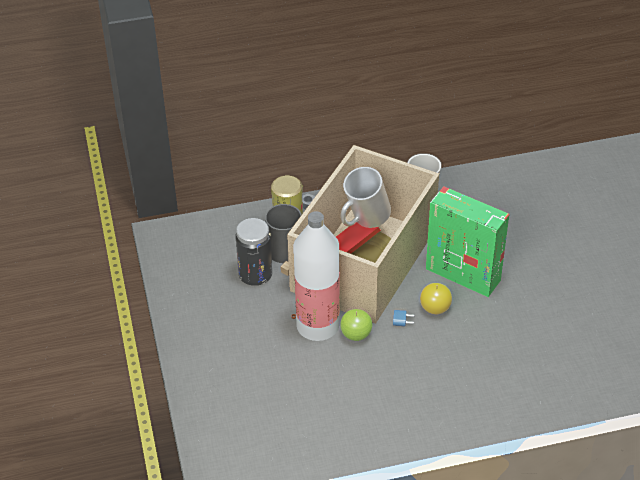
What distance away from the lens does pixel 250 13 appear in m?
4.933

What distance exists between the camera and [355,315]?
262.5 centimetres

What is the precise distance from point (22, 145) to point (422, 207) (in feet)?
6.949

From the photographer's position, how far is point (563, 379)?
2.582 meters

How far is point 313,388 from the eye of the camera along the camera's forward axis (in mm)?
2574

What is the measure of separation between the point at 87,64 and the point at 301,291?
2.422 meters

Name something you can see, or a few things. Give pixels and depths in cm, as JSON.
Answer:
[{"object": "block", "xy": [355, 237], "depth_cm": 278.5}, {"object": "box", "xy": [466, 241], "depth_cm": 266.0}]

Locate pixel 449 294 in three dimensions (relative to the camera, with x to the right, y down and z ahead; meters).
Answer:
(0.264, 0.111, 2.676)

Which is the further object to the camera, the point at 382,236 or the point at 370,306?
the point at 382,236

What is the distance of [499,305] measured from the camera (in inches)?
107.00

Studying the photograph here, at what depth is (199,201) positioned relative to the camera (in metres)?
4.233

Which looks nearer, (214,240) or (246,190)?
(214,240)

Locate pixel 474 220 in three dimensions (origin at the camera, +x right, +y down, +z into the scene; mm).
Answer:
(308, -39, 2610)

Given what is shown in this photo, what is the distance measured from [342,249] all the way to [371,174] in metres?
0.178

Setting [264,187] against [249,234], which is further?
[264,187]

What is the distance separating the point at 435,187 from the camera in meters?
2.757

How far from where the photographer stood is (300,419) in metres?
2.522

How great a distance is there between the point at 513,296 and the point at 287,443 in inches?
23.33
